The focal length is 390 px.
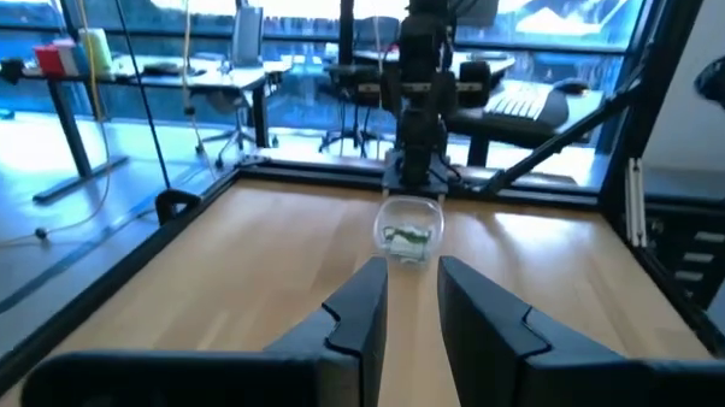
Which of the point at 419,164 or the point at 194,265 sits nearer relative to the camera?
the point at 194,265

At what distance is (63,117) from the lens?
255.5cm

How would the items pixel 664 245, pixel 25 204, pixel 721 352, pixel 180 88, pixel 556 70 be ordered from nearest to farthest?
pixel 721 352
pixel 664 245
pixel 180 88
pixel 25 204
pixel 556 70

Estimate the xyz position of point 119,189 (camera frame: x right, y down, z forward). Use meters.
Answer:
(-1.628, -0.093, 2.601)

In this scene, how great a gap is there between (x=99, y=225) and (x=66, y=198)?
499 millimetres

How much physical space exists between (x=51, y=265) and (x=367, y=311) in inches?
93.94

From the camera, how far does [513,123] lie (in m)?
1.051

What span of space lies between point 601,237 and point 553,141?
0.595 ft

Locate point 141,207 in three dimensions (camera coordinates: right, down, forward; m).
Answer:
(-1.368, 0.026, 2.404)

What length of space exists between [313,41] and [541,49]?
1775mm

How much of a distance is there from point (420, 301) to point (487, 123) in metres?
0.708

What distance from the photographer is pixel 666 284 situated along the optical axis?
53.7cm

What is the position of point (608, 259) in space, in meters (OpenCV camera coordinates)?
(0.379, 0.086, 0.593)

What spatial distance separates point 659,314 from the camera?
19.29 inches

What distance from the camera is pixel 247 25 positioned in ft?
8.917

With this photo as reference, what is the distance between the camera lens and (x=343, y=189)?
77.7 cm

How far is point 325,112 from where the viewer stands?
3364mm

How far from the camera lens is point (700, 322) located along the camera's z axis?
475 millimetres

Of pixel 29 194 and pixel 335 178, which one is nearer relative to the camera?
pixel 335 178

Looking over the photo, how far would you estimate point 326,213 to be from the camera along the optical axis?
69.1 centimetres

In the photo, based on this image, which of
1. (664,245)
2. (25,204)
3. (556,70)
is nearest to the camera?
(664,245)

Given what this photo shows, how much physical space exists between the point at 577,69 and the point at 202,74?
2722mm

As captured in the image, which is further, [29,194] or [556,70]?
[556,70]
